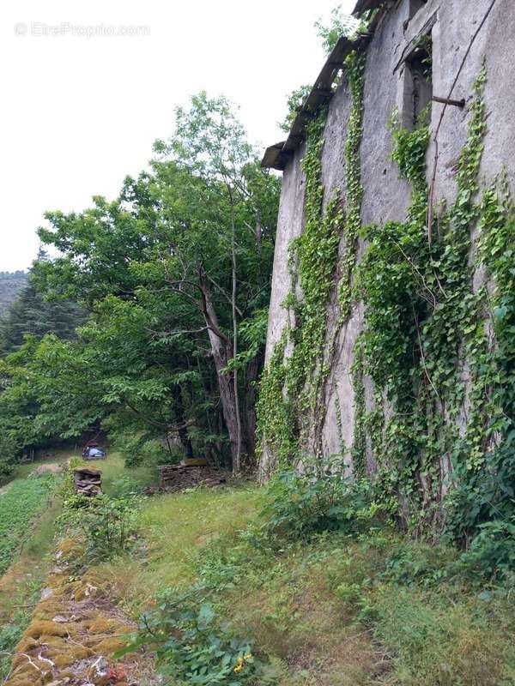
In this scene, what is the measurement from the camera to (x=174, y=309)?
13320mm

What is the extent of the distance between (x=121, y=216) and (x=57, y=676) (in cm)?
1294

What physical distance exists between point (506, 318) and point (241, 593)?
304 centimetres

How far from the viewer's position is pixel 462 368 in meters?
4.61

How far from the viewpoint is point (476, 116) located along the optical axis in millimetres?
4734

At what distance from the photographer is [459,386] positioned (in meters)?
4.54

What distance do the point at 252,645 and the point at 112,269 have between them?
12.9 m

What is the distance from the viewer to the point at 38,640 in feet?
13.0

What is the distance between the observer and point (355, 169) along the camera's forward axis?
7.14m

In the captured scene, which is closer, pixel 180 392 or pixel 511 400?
pixel 511 400

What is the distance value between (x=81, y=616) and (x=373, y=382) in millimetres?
3831

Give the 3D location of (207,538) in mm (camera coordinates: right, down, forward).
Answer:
(-579, 2261, 5812)

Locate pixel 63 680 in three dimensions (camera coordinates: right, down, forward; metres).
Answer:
(-1.32, 2.29, 3.41)

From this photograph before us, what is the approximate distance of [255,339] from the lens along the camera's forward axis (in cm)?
1162

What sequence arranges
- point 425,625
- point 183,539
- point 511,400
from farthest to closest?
point 183,539 > point 511,400 > point 425,625

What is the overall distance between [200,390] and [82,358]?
10.3ft

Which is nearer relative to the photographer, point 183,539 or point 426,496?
point 426,496

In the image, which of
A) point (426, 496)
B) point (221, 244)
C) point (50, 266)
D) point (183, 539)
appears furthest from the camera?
point (50, 266)

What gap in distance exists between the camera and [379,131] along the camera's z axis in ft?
21.8

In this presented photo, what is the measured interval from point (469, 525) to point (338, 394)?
3103 millimetres

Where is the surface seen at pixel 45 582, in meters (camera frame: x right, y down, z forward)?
(-2.56, 2.89, 6.07)

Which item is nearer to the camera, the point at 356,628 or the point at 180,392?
the point at 356,628

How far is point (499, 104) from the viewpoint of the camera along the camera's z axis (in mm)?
4508
